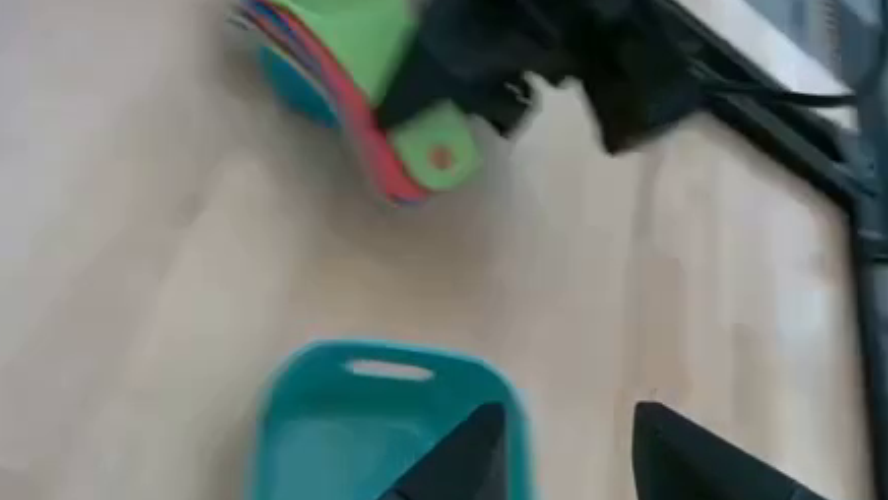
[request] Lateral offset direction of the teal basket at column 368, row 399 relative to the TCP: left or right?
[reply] left
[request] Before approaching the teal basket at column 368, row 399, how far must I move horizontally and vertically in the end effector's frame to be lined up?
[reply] 2.9 inches left, then 2.9 inches down
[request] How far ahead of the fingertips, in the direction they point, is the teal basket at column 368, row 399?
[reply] 6.3 inches
